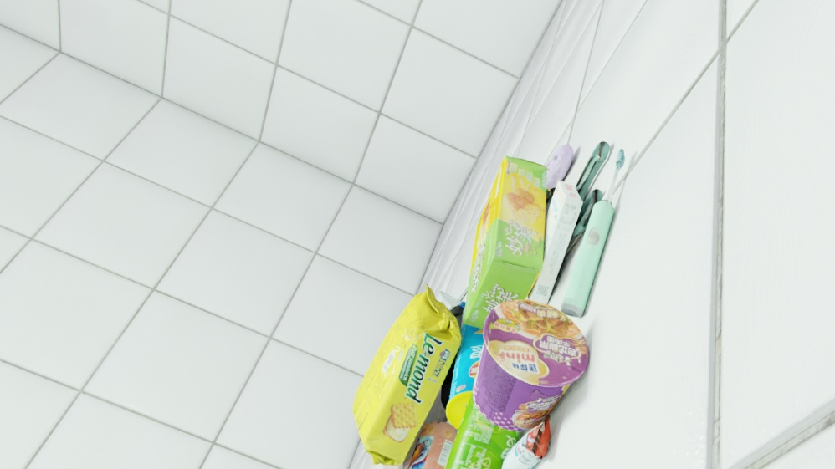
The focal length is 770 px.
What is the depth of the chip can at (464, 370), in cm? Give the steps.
Opposite edges: (474, 326), (453, 427)
Physical span parallel to the image plane ~ 14.5 cm
Span in pixels = sqrt((474 - 453)**2 + (427 - 326)**2) = 103 px
Distance from the camera = focal length * physical span / span in pixels = 770 * 14.5 / 103 = 108.4 cm
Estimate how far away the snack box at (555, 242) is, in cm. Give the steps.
Opposite edges: (572, 185), (533, 301)
Physical span parallel to the image plane ~ 16.6 cm
Span in pixels = sqrt((572 - 533)**2 + (301 - 185)**2) = 122 px
Distance from the camera = focal length * physical span / span in pixels = 770 * 16.6 / 122 = 104.8 cm
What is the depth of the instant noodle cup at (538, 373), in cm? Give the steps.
Opposite edges: (526, 299), (526, 431)
Physical span parallel to the image plane ~ 13.4 cm
Span in pixels = 431 - 299 = 132 px
Distance from the camera = focal length * physical span / span in pixels = 770 * 13.4 / 132 = 78.2 cm
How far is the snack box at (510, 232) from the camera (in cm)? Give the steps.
Opposite edges: (506, 156), (482, 327)
Physical span parallel to the image plane ~ 24.7 cm
Span in pixels = sqrt((506 - 482)**2 + (327 - 156)**2) = 173 px
Distance from the camera = focal length * physical span / span in pixels = 770 * 24.7 / 173 = 109.9 cm
